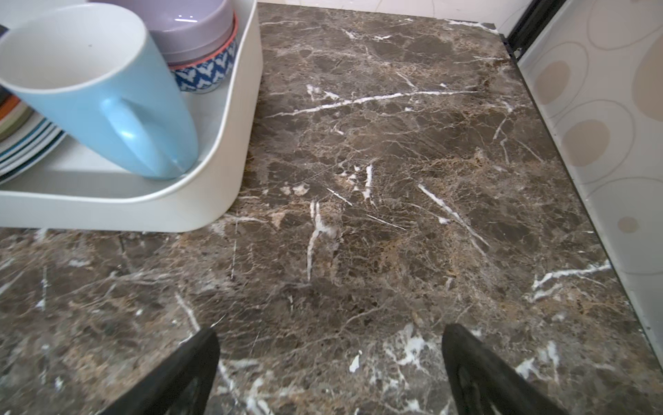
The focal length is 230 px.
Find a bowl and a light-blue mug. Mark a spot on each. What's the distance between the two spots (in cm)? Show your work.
Bowl: pixel (199, 75), depth ≈ 22.3 cm
Light-blue mug: pixel (84, 64), depth ≈ 16.8 cm
Difference in the image plane ≈ 5.6 cm
Depth difference = 22.3 - 16.8 = 5.5 cm
Distance = √(difference in the image plane² + depth difference²) = √(5.6² + 5.5²) = 7.8 cm
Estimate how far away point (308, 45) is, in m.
0.33
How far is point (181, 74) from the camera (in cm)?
21.6
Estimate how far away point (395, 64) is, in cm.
32.4
